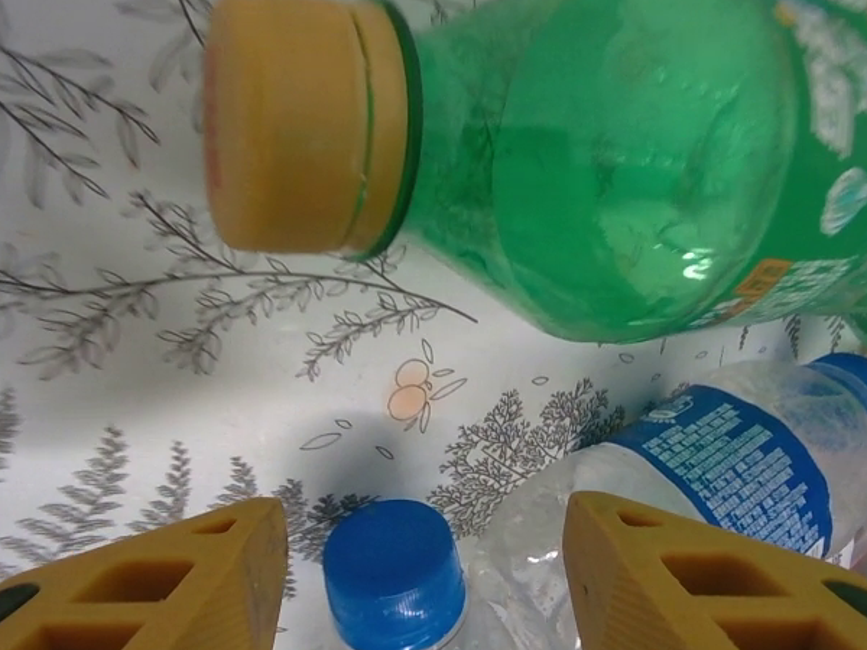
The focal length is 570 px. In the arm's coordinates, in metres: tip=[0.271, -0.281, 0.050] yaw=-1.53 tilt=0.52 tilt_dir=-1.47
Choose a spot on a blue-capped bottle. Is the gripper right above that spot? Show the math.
Blue-capped bottle: pixel (393, 584)
Spot straight below the gripper: (334, 406)
Gap right in the image ≈ 0.000 m
Gap up in the image ≈ -0.026 m
Image right, in the arm's axes = (cos(yaw), sin(yaw)) = (cos(-1.53), sin(-1.53)) = (0.041, -0.999)
Image up, in the arm's axes = (-sin(yaw), cos(yaw)) = (0.999, 0.041)
Move = gap right × image right + gap up × image up = 0.000 × (0.041, -0.999) + (-0.026) × (0.999, 0.041) = (-0.026, -0.001) m
New position = tip + move = (0.271, -0.281) + (-0.026, -0.001) = (0.245, -0.282) m
Length of the move = √((-0.026)² + (-0.001)²) = 0.026 m
Lined up (within 0.02 m)? 0.026 ≥ 0.02, so no
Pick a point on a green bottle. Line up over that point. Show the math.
Green bottle: pixel (609, 153)
Spot straight below the gripper: (334, 406)
Gap right in the image ≈ 0.020 m
Gap up in the image ≈ 0.059 m
Image right, in the arm's axes = (cos(yaw), sin(yaw)) = (cos(-1.53), sin(-1.53)) = (0.041, -0.999)
Image up, in the arm's axes = (-sin(yaw), cos(yaw)) = (0.999, 0.041)
Move = gap right × image right + gap up × image up = 0.020 × (0.041, -0.999) + 0.059 × (0.999, 0.041) = (0.060, -0.018) m
New position = tip + move = (0.271, -0.281) + (0.060, -0.018) = (0.331, -0.299) m
Length of the move = √(0.060² + (-0.018)²) = 0.063 m
Lined up already (within 0.02 m)? 0.063 ≥ 0.02, so no
